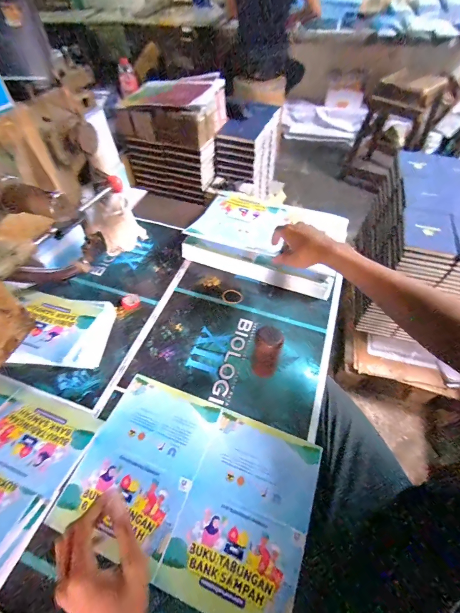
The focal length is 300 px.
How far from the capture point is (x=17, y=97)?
359mm

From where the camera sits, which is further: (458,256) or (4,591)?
(458,256)

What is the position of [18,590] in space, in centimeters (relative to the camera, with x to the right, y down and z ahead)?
(-23.9, 32.0, 33.7)

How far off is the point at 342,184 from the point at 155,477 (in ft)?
9.042

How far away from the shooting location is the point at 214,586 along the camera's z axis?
0.343m

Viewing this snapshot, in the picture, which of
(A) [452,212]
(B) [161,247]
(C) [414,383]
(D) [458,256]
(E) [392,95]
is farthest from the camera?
(E) [392,95]

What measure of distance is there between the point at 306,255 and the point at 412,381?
0.981 meters

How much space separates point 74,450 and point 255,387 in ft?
0.905

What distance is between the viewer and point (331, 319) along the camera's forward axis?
22.27 inches

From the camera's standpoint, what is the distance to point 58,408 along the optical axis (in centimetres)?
45.6

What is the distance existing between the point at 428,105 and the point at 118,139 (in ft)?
6.884

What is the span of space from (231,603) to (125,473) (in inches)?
7.57

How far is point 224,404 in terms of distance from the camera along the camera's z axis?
0.467m

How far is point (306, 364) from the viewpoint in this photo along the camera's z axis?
0.512m

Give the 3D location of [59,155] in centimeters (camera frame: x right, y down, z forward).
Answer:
(-23.8, -21.1, 41.7)

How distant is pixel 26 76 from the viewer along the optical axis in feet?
1.192

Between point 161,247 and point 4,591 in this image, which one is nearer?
point 4,591

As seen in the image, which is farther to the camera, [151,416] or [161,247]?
[161,247]

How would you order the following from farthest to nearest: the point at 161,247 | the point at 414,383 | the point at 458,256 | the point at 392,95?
the point at 392,95 > the point at 414,383 > the point at 458,256 > the point at 161,247

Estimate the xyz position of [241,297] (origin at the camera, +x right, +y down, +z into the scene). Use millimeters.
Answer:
(22, -18, 593)

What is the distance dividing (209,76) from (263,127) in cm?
36.1

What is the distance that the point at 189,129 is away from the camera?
1.383 metres

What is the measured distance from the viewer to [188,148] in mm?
1462
